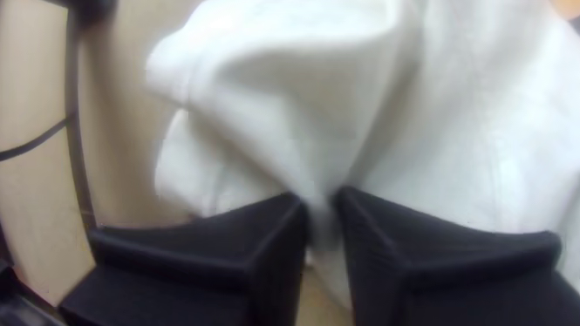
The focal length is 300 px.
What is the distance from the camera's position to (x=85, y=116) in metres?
0.155

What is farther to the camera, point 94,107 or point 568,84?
point 94,107

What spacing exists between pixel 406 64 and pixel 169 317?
10.3 cm

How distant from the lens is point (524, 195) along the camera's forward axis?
0.094 meters

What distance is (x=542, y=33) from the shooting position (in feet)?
0.265

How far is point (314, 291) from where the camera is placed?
5.15 inches

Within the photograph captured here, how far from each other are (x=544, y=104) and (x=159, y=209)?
18.5 centimetres

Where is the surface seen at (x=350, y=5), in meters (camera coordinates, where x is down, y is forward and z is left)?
(-0.059, 0.099, -0.022)

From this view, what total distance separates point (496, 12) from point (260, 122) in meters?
0.102

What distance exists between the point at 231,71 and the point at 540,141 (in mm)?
122

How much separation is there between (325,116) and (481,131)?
6.1 cm

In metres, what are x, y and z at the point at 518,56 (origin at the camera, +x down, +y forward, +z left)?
(-0.039, 0.087, -0.089)

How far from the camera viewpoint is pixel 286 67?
0.096 meters

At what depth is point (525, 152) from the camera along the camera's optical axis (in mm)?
92

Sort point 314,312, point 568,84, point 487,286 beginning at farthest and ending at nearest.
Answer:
1. point 314,312
2. point 568,84
3. point 487,286

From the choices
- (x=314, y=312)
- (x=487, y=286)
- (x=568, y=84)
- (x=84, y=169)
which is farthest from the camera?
(x=84, y=169)

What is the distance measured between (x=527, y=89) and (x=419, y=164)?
5.5 cm

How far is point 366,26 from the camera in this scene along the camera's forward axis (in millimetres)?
95

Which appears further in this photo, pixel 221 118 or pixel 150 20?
pixel 150 20

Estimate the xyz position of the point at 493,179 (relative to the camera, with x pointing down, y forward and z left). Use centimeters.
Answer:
(1.0, 9.8, -7.8)

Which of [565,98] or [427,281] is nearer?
[427,281]

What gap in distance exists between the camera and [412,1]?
0.094 meters

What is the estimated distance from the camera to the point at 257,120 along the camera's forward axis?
100mm
